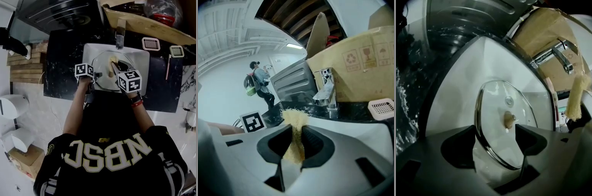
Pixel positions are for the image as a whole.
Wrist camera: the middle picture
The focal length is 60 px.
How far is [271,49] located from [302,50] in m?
2.139

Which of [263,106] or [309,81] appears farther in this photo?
[263,106]

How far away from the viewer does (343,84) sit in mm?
195

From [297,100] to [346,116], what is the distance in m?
0.476

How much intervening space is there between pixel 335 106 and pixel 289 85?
0.456 metres

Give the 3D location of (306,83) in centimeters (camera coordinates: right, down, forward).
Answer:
(8.6, -12.5, 47.7)

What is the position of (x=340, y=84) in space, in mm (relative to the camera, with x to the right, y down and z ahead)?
(184, -58, 203)

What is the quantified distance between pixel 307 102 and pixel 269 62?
2.496 m

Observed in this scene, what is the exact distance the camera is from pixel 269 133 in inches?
2.66

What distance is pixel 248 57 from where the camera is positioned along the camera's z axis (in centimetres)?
149.5

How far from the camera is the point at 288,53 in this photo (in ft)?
8.509

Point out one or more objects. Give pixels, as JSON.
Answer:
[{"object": "person", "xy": [259, 86]}]

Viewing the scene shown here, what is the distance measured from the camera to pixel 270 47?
1.888 metres

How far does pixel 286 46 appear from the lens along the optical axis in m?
2.454

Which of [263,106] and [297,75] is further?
[263,106]

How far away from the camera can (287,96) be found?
0.657 meters

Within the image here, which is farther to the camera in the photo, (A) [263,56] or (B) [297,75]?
(A) [263,56]

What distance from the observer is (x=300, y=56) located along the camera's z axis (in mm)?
3139
